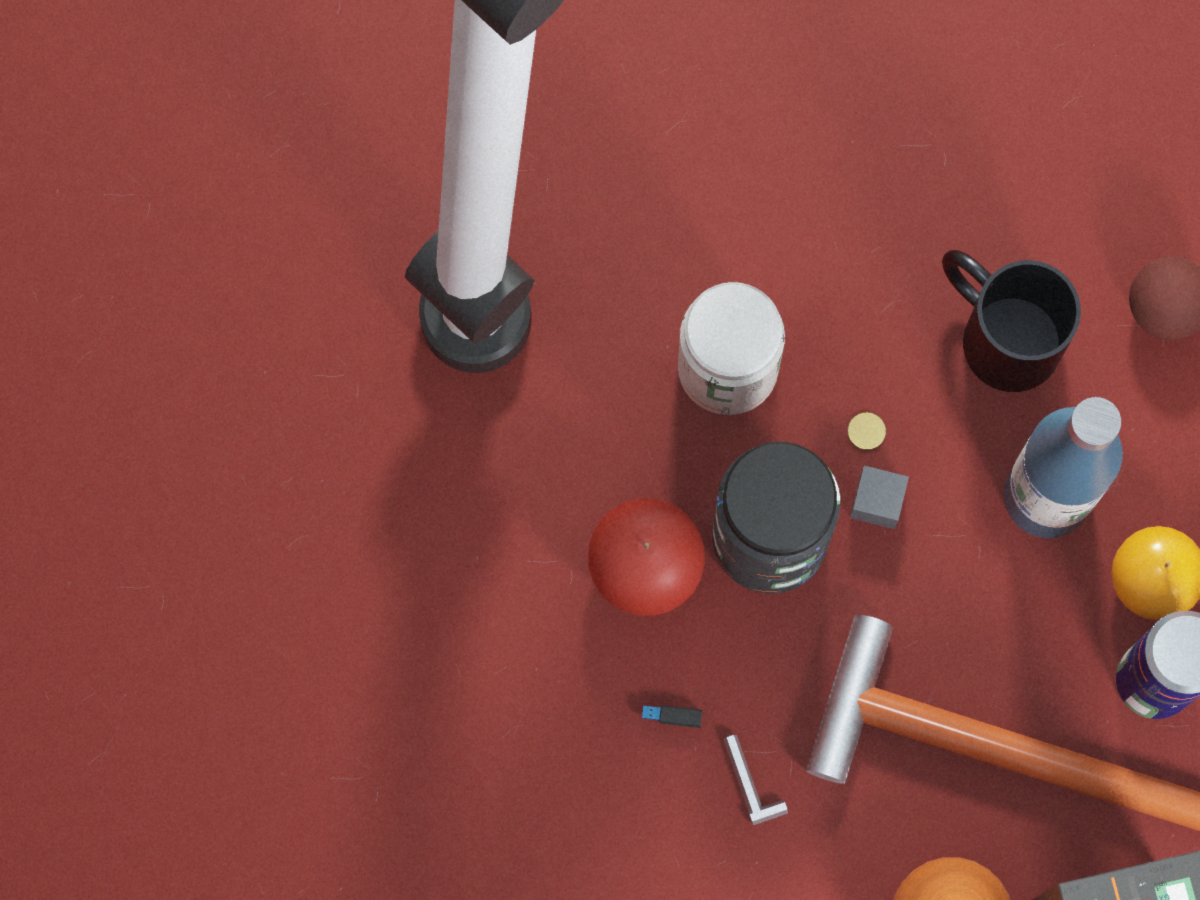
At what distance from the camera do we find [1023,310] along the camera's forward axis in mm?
2240

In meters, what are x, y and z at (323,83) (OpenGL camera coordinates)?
(-0.194, 0.257, -2.281)

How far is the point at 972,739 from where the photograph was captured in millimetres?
2157

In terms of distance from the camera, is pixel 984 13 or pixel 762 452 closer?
pixel 762 452

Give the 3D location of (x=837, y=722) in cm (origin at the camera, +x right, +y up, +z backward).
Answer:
(15.7, -18.1, -215.9)

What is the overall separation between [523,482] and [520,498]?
0.037 feet

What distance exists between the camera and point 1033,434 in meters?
2.083

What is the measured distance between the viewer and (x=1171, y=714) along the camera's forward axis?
2164 millimetres

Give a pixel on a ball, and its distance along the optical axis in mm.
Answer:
(1167, 298), 2189 mm

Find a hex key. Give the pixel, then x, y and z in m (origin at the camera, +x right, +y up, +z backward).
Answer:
(749, 786), at (0.099, -0.224, -2.168)

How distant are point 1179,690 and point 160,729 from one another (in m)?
0.674

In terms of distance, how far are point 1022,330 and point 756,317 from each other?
21.6 cm

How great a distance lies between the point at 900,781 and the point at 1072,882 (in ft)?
0.705

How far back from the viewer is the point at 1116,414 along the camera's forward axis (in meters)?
1.992

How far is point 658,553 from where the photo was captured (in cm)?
213.8

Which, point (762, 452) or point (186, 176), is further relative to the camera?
point (186, 176)

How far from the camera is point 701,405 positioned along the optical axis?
2.221m

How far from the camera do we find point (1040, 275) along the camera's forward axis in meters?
2.175
